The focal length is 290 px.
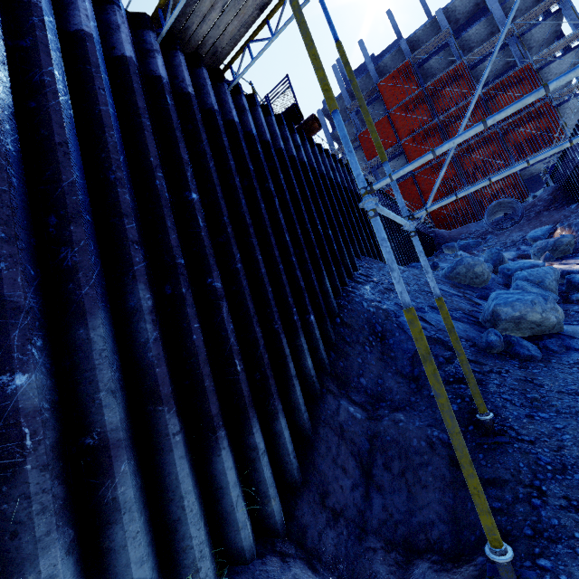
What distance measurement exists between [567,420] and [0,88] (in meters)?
6.76

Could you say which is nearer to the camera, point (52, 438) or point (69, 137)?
point (52, 438)

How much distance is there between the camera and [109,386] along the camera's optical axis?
2.48 metres

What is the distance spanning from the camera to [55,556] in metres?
1.92

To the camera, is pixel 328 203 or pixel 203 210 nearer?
pixel 203 210

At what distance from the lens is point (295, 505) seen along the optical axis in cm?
356

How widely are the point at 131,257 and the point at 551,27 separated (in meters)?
44.0

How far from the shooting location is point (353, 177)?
10594mm

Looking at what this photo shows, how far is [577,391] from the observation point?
12.3 ft

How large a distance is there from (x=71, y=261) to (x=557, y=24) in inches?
1764

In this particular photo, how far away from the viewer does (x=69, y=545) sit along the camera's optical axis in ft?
6.68

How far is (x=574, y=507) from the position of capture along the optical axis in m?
2.45

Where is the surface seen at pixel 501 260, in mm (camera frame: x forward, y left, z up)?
(11023, -8078, 1120)

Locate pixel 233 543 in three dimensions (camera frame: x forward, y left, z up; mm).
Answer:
(2912, 560, -2553)

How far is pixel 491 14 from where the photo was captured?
29016mm

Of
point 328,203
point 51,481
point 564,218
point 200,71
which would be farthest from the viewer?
point 564,218

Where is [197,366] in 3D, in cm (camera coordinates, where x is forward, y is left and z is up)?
(322, 102, -86)

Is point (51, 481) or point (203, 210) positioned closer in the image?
point (51, 481)

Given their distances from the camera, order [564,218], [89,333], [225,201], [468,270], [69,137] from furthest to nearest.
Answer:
[564,218] > [468,270] > [225,201] > [69,137] > [89,333]

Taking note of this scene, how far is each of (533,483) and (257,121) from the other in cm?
734

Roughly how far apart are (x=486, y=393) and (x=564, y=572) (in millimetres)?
2120

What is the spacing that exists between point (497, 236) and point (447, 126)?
685 inches

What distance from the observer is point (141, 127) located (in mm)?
3748
